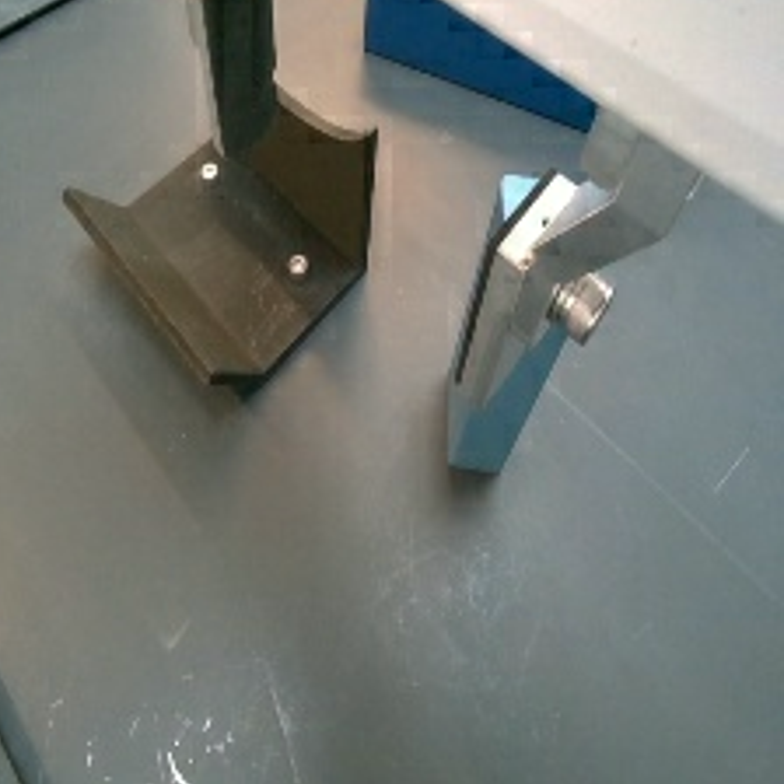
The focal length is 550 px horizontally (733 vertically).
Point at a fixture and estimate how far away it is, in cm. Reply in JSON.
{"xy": [232, 243], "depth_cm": 30.3}
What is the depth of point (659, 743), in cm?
20.6
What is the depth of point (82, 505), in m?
0.245
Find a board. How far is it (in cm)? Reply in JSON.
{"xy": [467, 40], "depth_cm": 35.4}
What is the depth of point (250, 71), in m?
0.174
